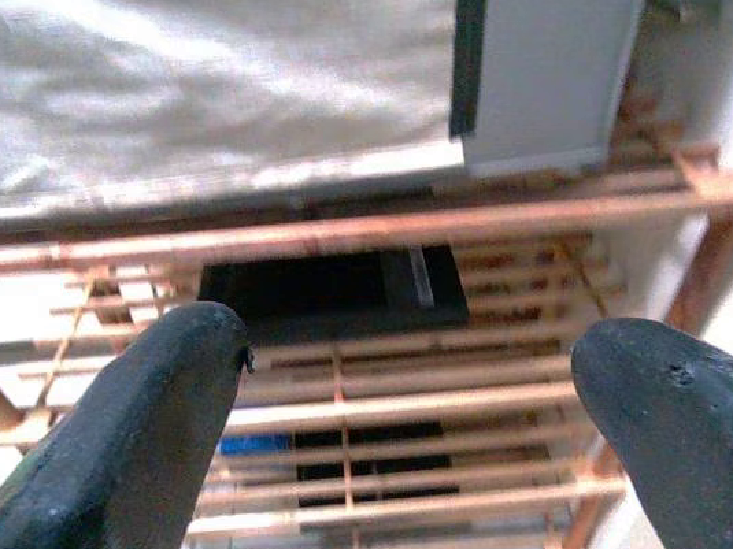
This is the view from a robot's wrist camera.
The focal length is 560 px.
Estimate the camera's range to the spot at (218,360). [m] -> 0.089
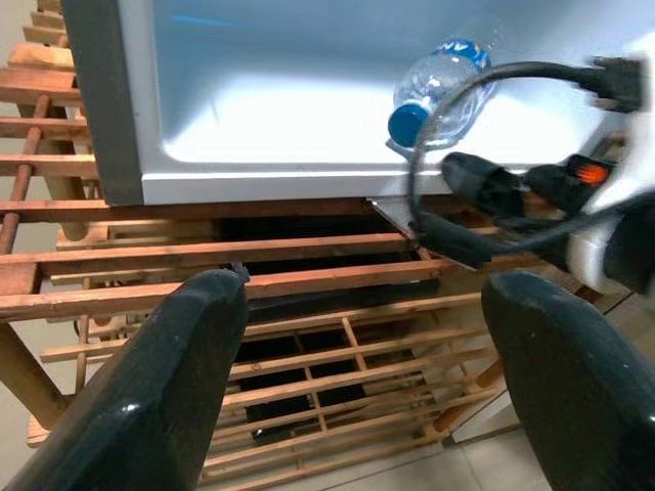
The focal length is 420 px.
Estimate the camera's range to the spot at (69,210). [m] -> 0.245
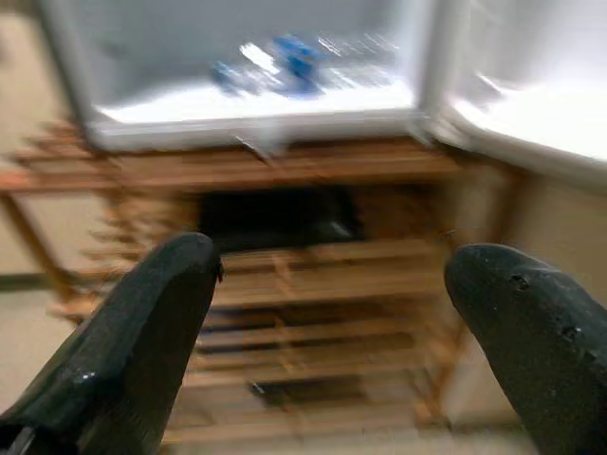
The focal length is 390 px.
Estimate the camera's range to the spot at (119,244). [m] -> 0.608
